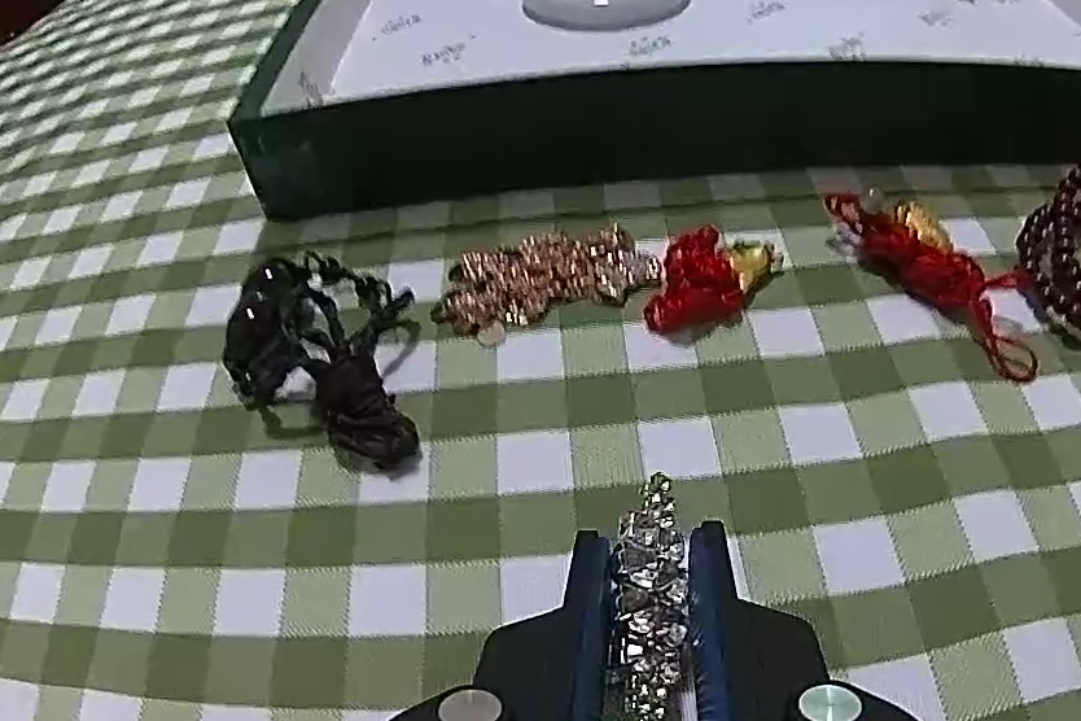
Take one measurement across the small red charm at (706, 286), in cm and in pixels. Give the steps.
Physical size ≈ 2.0 cm
Edge pixels: (663, 271), (746, 300)
Apparent size = √((746 − 663)² + (300 − 271)²) = 88 px
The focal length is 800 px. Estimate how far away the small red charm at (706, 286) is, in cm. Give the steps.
Distance from the camera = focal length × physical size / apparent size = 800 × 2.0 / 88 = 18.2 cm
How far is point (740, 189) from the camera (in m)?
0.215
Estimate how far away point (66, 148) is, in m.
0.257
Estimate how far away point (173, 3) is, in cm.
36.3
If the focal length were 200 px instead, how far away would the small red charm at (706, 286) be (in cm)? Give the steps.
Distance from the camera = focal length × physical size / apparent size = 200 × 2.0 / 88 = 4.5 cm
